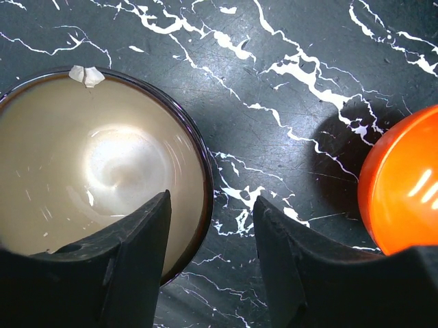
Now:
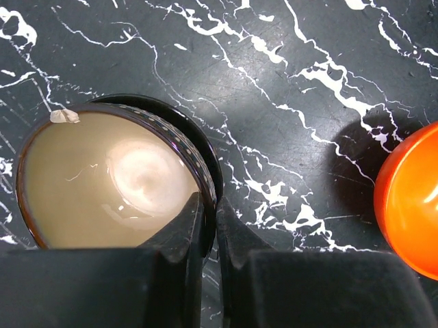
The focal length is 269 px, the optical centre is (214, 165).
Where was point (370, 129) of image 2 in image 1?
[349, 122]
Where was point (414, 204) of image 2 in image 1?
[399, 198]
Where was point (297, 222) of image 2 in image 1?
hidden
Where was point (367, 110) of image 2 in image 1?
[344, 102]
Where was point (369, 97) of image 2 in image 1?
[345, 88]
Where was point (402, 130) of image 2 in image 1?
[382, 120]
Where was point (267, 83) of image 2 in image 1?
[235, 81]
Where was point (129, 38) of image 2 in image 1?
[77, 43]
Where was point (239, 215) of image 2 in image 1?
[219, 225]
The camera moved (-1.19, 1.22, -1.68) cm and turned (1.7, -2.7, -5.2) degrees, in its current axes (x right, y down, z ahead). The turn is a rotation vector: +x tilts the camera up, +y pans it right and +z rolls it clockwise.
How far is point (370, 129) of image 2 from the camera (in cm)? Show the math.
Match in image 1: (349, 122)
Lens distortion: small
Without the rotation = (349, 122) rotated by (-1.7, 2.7, 5.2) degrees = (368, 142)
Disparity in y = 142 - 129 = 13 px
Pixels from centre = 142 - 165 = -23 px
Depth = (focal length × move down - pixels from centre × move ahead) / disparity = (269 × 1.22 - (-23) × (-1.68)) / 13 = (328.18 - 38.64) / 13 = 289.54 / 13 = 22.3 cm
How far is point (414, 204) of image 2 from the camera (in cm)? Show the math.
Match in image 1: (399, 198)
Lens distortion: small
Without the rotation = (399, 198) rotated by (-1.7, 2.7, 5.2) degrees = (415, 225)
Disparity in y = 225 - 204 = 21 px
Pixels from centre = 225 - 165 = 60 px
Depth = (focal length × move down - pixels from centre × move ahead) / disparity = (269 × 1.22 - 60 × (-1.68)) / 21 = (328.18 - (-100.8)) / 21 = 428.98 / 21 = 20.4 cm
